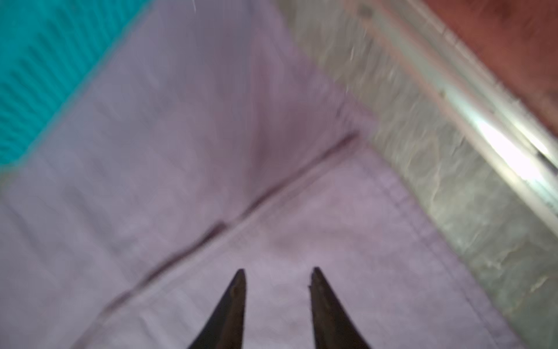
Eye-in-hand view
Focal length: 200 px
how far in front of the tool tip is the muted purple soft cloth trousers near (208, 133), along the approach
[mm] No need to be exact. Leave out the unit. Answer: 101
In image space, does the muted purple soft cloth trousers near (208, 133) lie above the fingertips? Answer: yes
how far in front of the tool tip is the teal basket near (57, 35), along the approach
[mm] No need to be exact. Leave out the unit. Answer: 94
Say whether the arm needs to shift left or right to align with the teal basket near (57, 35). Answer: left
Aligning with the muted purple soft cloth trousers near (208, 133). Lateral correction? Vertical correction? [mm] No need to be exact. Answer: left 60, up 39
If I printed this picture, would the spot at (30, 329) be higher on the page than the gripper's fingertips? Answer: no
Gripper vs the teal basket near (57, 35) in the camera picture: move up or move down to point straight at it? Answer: up
